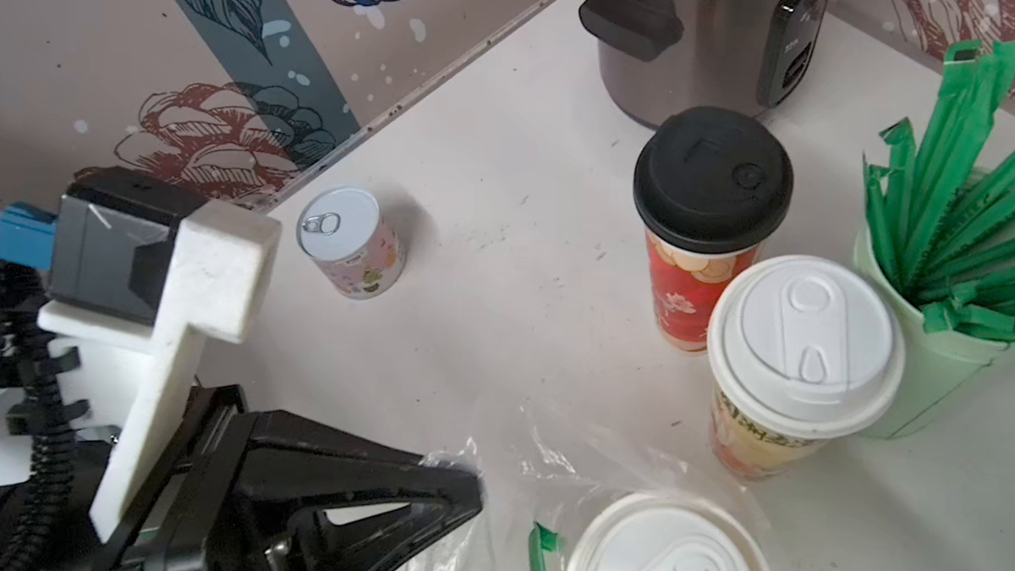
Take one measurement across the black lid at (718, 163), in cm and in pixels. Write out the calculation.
Actual span ≈ 8.1 cm
Opposite edges: (692, 251), (734, 112)
Span in pixels = sqrt((734 - 692)^2 + (251 - 112)^2) = 145 px
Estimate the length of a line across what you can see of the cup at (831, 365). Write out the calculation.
Actual span ≈ 8.7 cm
Opposite edges: (711, 367), (903, 365)
Span in pixels = sqrt((903 - 711)^2 + (367 - 365)^2) = 192 px
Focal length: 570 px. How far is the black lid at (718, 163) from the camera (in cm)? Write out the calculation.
Distance = focal length * actual span / span in pixels = 570 * 8.1 / 145 = 31.8 cm
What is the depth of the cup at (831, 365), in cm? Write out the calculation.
Distance = focal length * actual span / span in pixels = 570 * 8.7 / 192 = 25.8 cm
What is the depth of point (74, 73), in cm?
47.8
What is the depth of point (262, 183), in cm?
64.8
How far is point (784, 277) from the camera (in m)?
0.282
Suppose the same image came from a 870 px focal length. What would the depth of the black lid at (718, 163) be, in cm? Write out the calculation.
Distance = focal length * actual span / span in pixels = 870 * 8.1 / 145 = 48.6 cm
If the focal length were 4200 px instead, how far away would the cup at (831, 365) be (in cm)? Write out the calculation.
Distance = focal length * actual span / span in pixels = 4200 * 8.7 / 192 = 190.3 cm
